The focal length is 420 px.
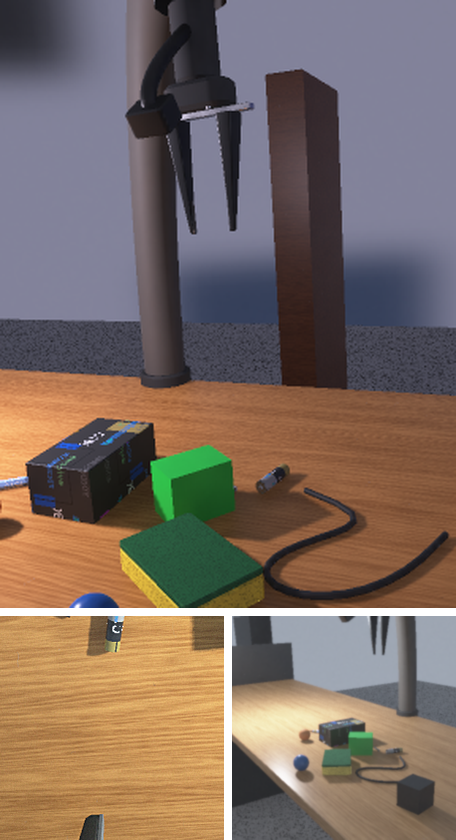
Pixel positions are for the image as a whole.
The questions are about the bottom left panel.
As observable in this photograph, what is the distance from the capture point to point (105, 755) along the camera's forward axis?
1.535ft

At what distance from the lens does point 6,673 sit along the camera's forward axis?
0.42 metres

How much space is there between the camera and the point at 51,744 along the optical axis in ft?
1.52

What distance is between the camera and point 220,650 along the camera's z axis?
0.39 meters

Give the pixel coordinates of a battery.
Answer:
[115, 622]

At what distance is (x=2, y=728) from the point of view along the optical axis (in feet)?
1.50

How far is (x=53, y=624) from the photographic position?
0.39 m

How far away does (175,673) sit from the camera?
0.41 metres
